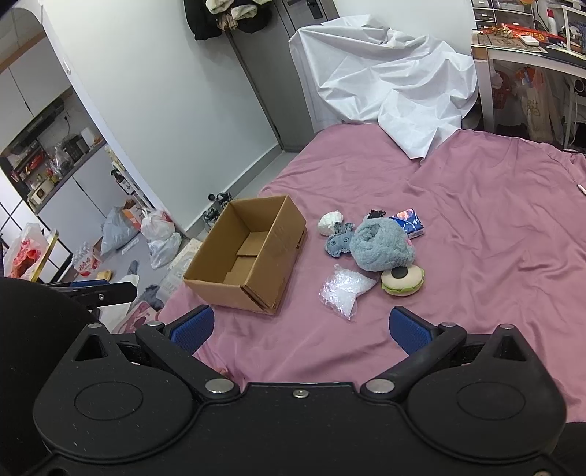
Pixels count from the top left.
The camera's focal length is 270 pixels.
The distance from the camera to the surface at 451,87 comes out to 62.3cm.
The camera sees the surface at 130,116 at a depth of 111.3cm.
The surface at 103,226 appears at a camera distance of 197.3cm.
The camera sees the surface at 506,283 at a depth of 30.5cm.
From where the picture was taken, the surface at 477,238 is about 36.5cm away.
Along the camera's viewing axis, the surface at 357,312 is 38.6cm out.
